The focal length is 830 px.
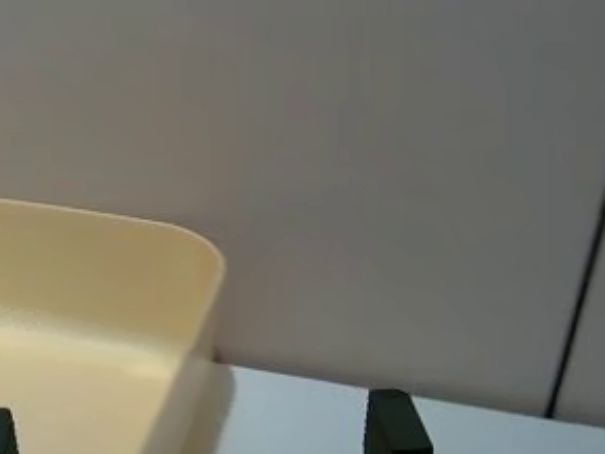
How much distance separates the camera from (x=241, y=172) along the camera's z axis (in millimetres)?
438

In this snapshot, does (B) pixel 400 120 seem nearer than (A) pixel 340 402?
Yes

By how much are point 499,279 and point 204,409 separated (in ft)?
0.56

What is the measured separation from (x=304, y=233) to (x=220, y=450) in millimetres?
123

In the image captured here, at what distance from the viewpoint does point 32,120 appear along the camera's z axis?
436 millimetres

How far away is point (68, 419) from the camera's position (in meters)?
0.41

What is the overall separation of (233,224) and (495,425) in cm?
17.5

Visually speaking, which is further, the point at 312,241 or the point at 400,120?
the point at 312,241

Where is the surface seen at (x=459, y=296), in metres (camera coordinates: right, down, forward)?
(0.082, 0.037, 0.455)

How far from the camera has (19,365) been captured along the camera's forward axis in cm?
44.5

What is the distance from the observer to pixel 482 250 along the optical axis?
1.455ft

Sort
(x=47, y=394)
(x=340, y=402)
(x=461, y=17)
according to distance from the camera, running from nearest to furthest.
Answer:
(x=461, y=17), (x=47, y=394), (x=340, y=402)

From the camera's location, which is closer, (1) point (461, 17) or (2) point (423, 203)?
(1) point (461, 17)

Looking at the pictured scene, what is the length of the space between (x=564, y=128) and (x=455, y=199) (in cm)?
6.0

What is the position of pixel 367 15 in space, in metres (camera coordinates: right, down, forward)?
(0.030, -0.100, 0.403)

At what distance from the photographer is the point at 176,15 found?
40.8 cm

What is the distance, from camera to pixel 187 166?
1.441ft

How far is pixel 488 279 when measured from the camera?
449 millimetres

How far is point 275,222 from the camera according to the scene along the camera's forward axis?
0.45 m

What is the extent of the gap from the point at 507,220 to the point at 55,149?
0.24 m

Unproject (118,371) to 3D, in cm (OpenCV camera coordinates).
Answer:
(-10.3, 8.1, 45.0)

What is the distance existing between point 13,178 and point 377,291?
213 millimetres

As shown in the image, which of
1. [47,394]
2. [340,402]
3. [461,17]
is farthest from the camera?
[340,402]
